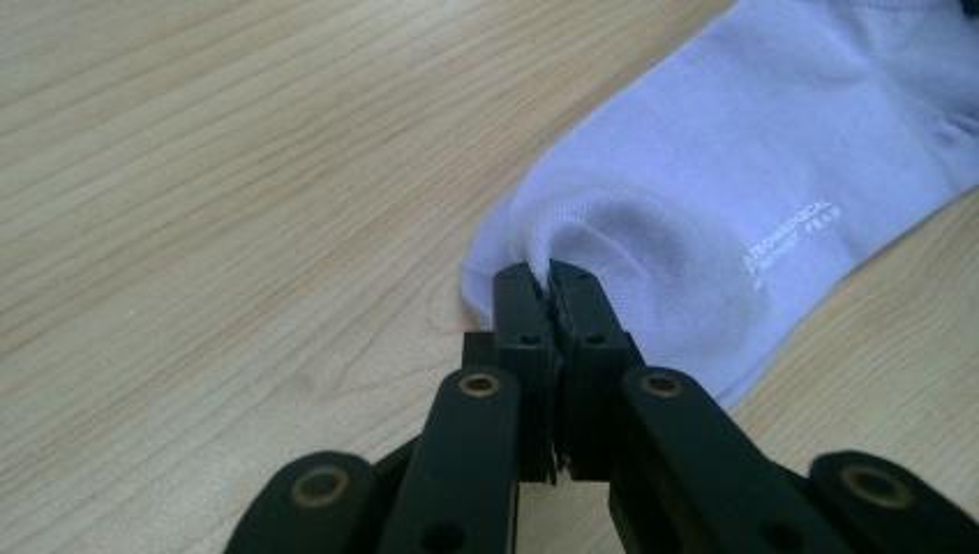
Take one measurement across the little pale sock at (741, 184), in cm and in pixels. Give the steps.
Actual size ≈ 8.2 cm
Edge pixels: (643, 77), (833, 286)
Size in pixels = √((833 − 643)² + (286 − 77)²) = 282 px
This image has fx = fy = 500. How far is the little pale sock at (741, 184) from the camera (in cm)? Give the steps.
Depth = focal length × actual size ÷ size in pixels = 500 × 8.2 ÷ 282 = 14.5 cm
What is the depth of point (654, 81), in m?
0.155
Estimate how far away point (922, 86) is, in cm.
16.0
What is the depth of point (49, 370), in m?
0.125
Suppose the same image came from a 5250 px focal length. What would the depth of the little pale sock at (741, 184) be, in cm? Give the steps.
Depth = focal length × actual size ÷ size in pixels = 5250 × 8.2 ÷ 282 = 152.7 cm
